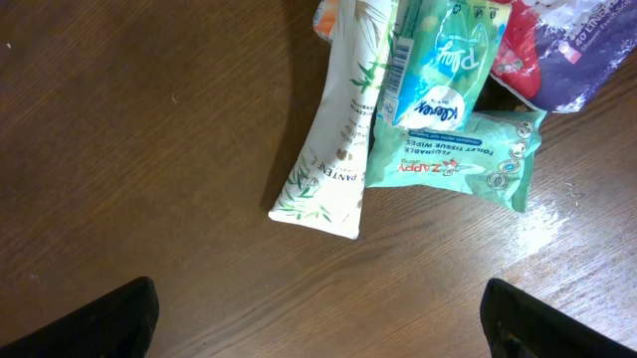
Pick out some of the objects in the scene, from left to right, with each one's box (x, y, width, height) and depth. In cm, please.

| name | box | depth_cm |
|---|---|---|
| white Pantene tube | [269, 0, 129, 239] | 23.5 |
| teal toilet tissue wipes packet | [366, 111, 180, 101] | 22.8 |
| teal toilet tissue wipes packet | [377, 0, 134, 131] | 17.9 |

